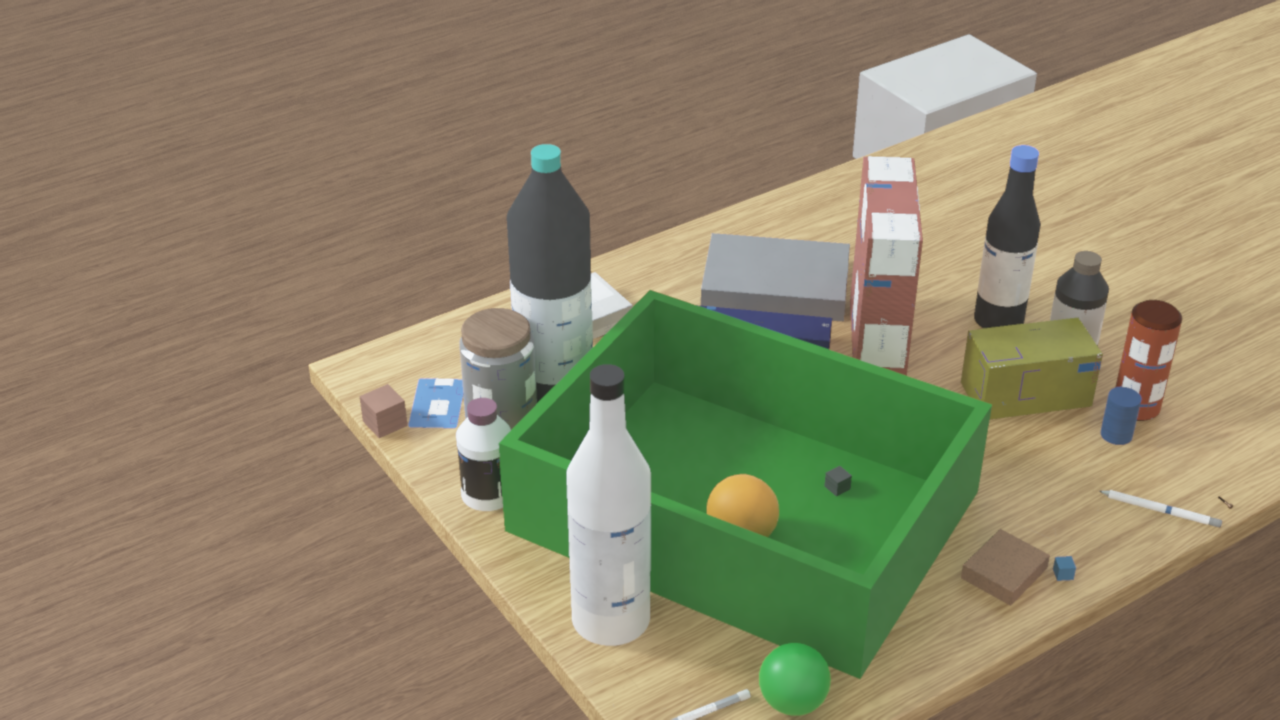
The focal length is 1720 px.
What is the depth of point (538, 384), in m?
1.903
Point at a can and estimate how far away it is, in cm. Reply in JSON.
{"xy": [1149, 353], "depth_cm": 184.9}
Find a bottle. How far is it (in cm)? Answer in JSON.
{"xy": [1010, 246], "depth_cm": 196.2}
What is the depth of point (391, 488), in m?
2.905
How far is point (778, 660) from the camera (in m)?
1.553
